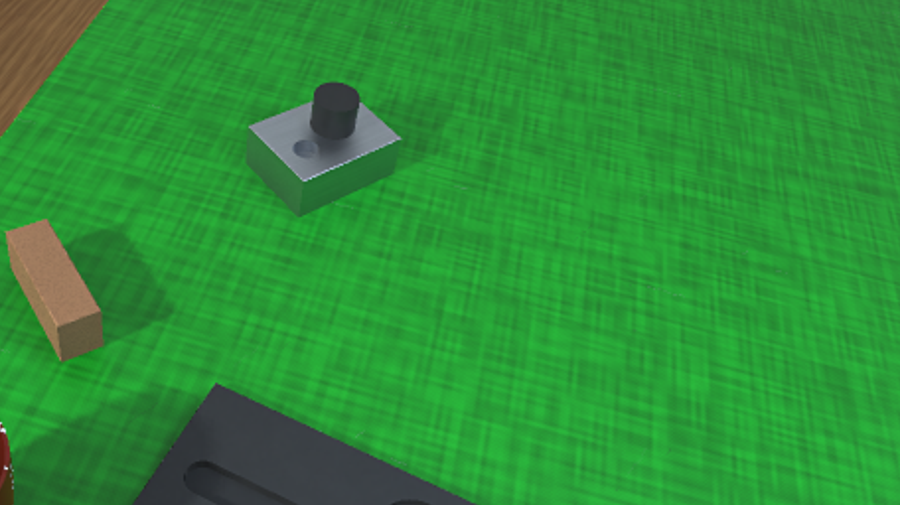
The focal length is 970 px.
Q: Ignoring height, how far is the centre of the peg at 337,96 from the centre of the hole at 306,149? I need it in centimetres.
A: Approximately 3 centimetres
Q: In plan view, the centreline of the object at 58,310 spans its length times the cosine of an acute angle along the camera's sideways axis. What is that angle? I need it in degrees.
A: Approximately 52°
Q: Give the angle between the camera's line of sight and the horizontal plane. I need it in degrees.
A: Approximately 46°
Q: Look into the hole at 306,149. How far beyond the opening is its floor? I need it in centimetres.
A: Approximately 1 centimetre
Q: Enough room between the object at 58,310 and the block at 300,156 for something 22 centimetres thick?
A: No
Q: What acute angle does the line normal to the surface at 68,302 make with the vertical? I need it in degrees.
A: Approximately 0°
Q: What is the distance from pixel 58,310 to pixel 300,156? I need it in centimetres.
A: Approximately 19 centimetres
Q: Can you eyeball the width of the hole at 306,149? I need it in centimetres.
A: Approximately 2 centimetres
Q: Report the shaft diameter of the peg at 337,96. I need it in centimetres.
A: Approximately 3 centimetres
